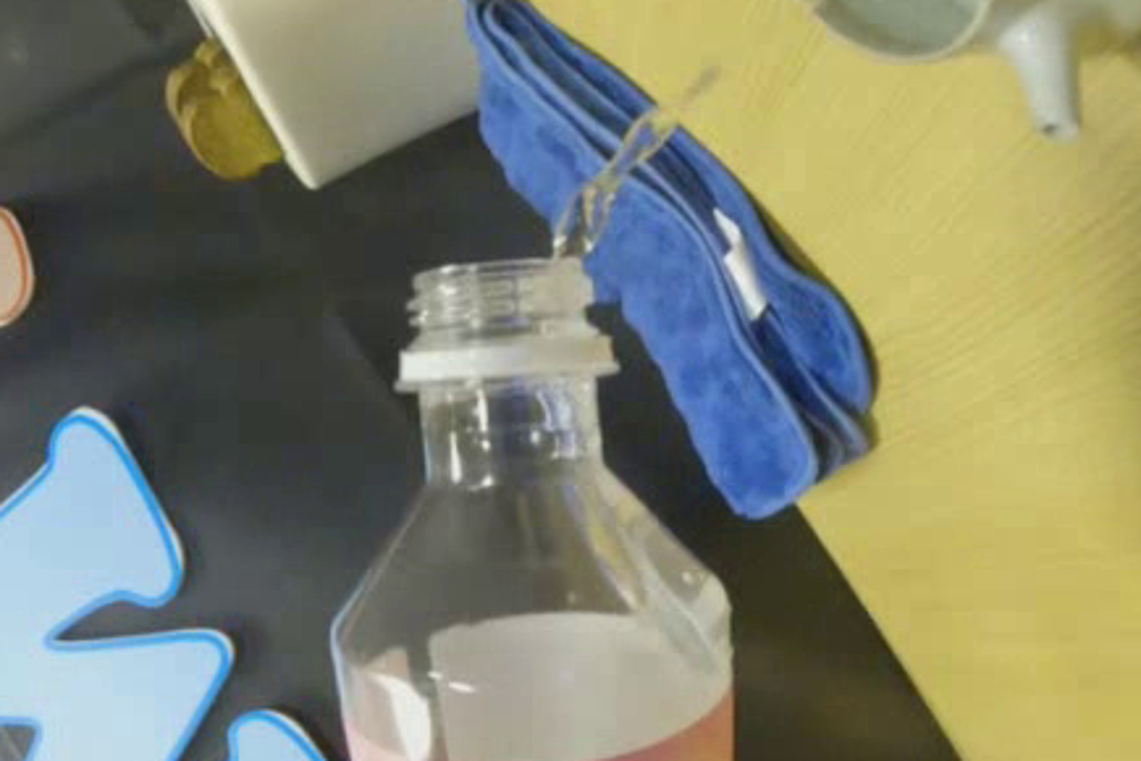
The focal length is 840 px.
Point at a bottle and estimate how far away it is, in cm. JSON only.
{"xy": [539, 617], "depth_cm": 10.1}
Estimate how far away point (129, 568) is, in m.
0.514
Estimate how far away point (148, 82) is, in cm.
57.4
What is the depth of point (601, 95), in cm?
38.6
